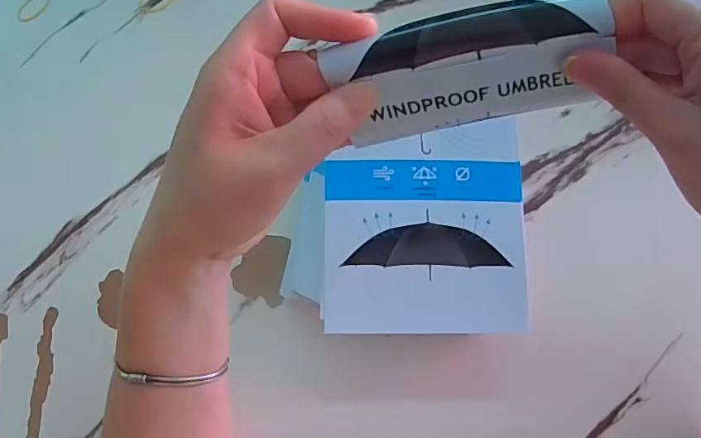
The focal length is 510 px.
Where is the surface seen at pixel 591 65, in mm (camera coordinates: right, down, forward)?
(96, -64, 179)

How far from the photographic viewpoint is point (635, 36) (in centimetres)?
17.4

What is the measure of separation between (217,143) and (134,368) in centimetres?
11.0

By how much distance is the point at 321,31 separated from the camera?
0.190 m

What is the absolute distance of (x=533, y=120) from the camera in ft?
1.155

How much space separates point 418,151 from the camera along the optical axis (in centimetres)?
31.4

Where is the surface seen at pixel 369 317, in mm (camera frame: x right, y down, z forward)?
(11, 55, 283)

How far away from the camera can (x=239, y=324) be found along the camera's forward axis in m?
0.304

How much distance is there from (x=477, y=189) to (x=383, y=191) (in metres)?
0.058

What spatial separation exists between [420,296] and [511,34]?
0.157 meters

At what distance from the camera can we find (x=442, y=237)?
0.299 metres

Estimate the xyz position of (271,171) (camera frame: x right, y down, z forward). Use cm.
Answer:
(-2.9, -1.8, 18.8)

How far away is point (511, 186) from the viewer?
30.7 centimetres

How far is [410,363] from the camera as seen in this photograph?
0.969 ft

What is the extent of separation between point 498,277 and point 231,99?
0.185 meters

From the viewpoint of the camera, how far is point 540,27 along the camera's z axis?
7.10 inches
